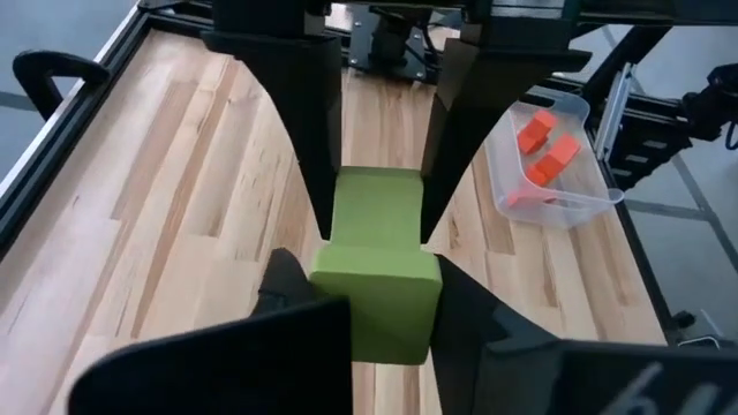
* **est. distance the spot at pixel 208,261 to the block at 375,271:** 35.5 centimeters
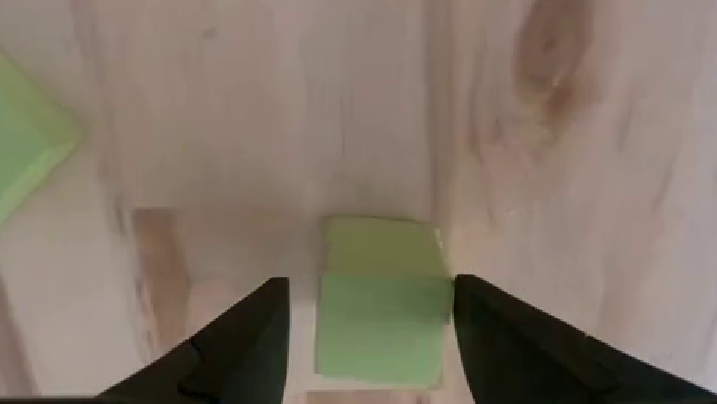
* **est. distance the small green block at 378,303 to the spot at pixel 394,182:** 3.8 centimeters
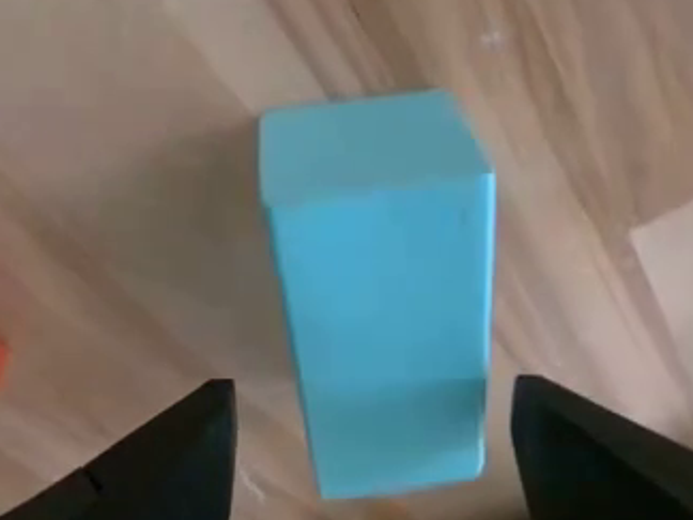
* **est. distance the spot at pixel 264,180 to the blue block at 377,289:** 2.2 centimeters
